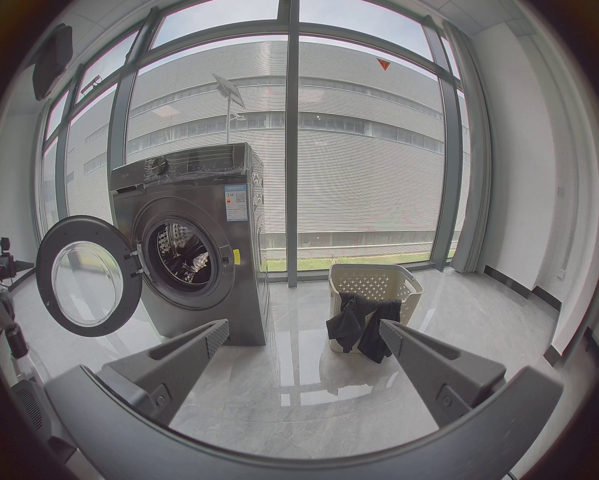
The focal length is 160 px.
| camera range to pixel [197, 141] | 94 centimeters |
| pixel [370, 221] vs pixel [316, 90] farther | pixel [370, 221] |
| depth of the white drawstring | not in frame |
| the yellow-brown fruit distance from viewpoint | can't see any yellow-brown fruit |
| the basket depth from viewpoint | 77 centimeters |
